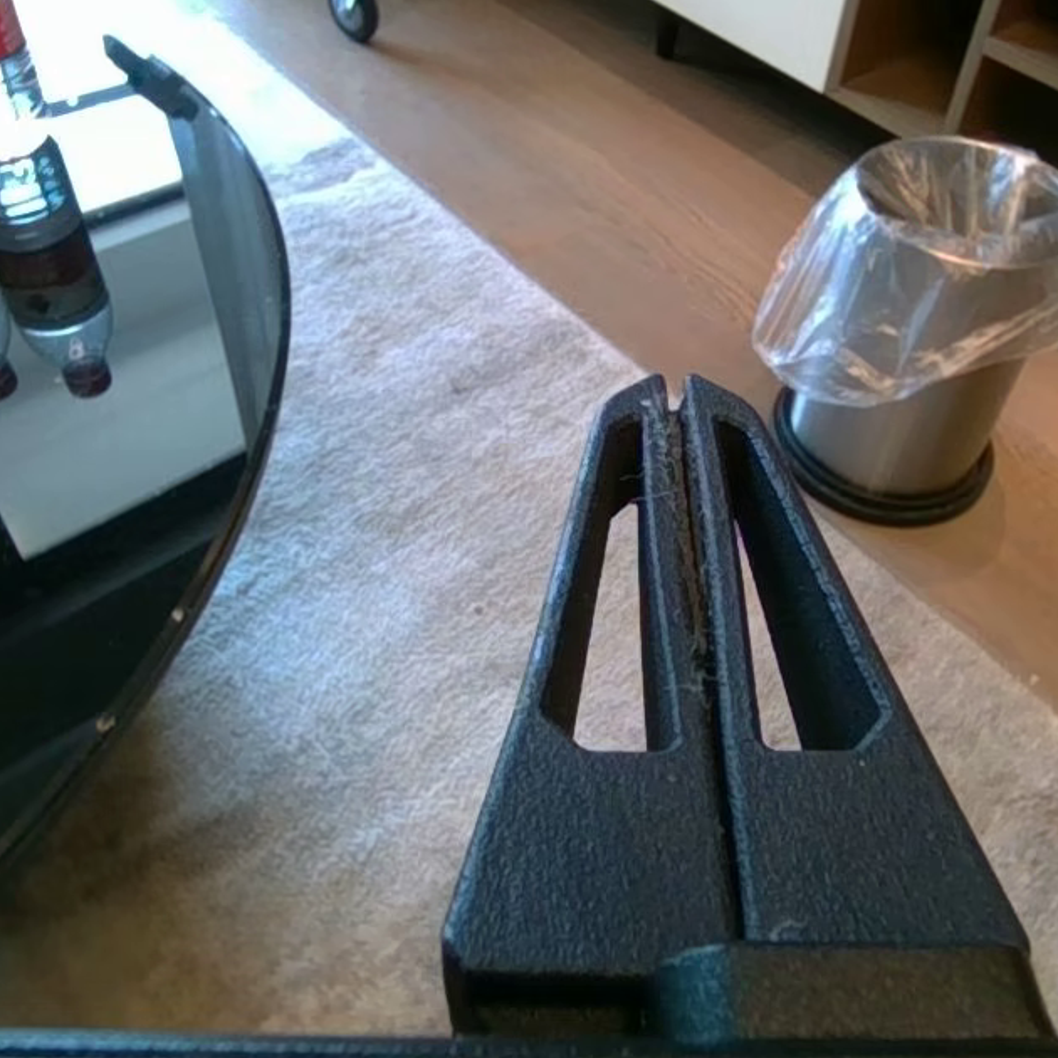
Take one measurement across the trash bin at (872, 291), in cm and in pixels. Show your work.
True size ≈ 23.2 cm
Endpoints: (791, 239), (1013, 384)
Size in the image = √((1013 - 791)² + (384 - 239)²) = 265 px
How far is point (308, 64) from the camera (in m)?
1.615
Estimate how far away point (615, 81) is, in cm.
163.8
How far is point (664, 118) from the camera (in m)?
1.568
